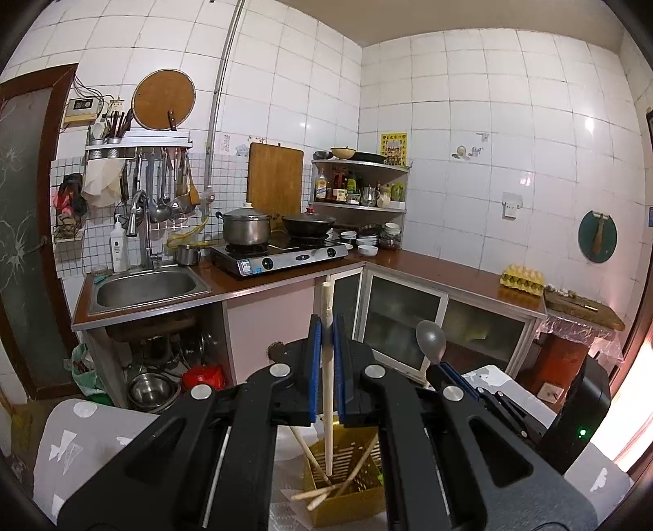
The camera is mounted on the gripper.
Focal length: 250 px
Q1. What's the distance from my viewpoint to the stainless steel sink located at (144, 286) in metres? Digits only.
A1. 0.858

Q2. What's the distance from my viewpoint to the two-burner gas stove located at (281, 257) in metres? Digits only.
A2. 1.159

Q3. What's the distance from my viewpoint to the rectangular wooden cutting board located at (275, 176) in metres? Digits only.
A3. 1.573

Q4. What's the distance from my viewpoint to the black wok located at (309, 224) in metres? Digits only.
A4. 1.380

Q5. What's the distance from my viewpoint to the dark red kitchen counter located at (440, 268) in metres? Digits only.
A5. 1.488

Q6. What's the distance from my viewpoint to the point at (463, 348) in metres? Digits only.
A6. 1.200

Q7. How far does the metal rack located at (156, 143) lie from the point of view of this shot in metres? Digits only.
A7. 0.933

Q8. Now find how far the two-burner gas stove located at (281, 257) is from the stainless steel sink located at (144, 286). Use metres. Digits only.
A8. 0.644

